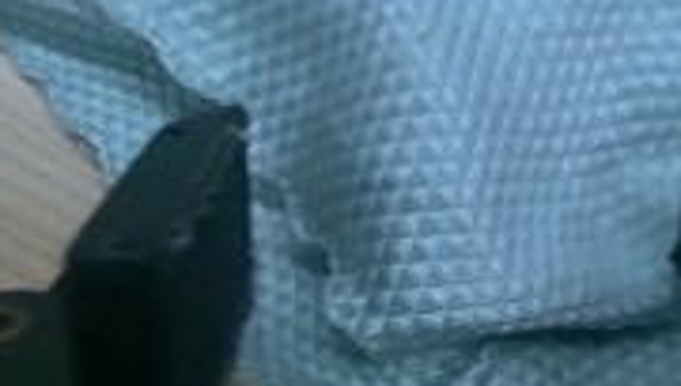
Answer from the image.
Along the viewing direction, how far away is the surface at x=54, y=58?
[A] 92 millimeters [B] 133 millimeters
[B]
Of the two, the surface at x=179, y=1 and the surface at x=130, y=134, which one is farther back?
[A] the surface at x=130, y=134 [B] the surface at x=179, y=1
[A]
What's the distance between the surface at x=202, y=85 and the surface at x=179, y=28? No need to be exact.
8 millimeters
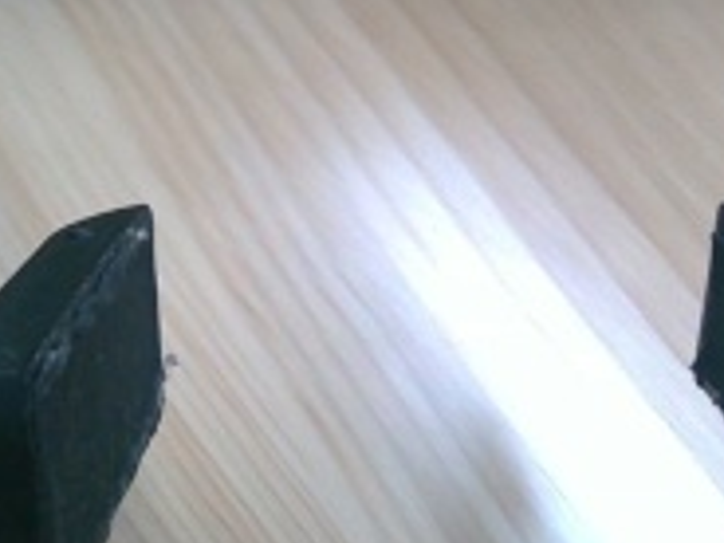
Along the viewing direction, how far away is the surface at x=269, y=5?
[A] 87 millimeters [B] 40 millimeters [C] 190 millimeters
[C]
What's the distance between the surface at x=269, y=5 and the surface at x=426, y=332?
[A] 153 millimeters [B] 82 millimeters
[B]
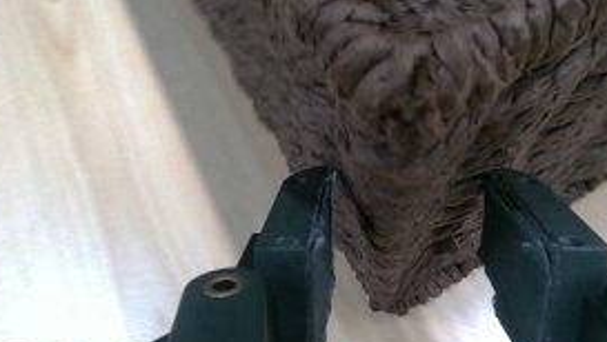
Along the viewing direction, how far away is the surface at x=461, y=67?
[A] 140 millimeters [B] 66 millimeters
[B]
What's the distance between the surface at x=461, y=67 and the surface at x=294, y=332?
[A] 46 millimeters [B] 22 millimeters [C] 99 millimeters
[A]
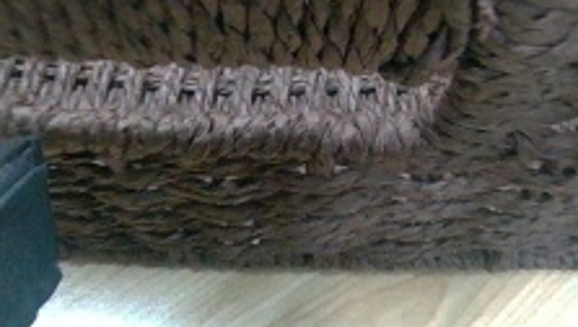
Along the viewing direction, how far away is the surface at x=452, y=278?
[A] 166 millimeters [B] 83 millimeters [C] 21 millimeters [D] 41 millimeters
[A]
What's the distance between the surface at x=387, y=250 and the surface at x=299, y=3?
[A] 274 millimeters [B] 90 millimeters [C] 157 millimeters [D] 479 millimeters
[B]
